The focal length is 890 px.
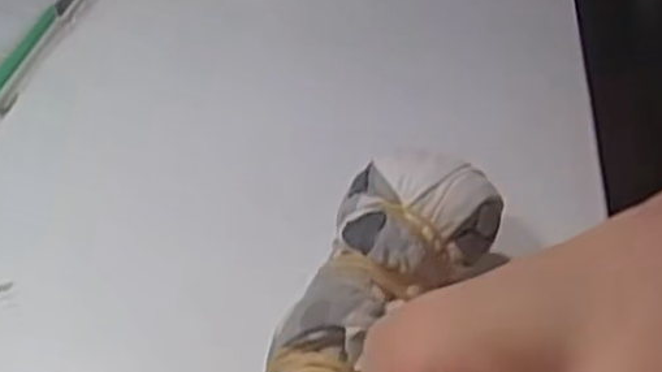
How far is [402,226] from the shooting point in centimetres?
28.7

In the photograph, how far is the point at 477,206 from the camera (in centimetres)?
29.5

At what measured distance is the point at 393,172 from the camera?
29.8 cm

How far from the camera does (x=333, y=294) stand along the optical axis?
262mm

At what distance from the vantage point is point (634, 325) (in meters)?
0.155

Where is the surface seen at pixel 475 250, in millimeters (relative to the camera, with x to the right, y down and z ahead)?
(48, 21, 300)

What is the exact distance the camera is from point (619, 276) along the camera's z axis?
0.540 feet

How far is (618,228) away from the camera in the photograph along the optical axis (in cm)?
17.8

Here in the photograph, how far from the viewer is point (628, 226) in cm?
17.7

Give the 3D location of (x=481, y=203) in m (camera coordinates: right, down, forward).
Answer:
(0.050, 0.006, 0.295)

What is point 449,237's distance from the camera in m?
0.292
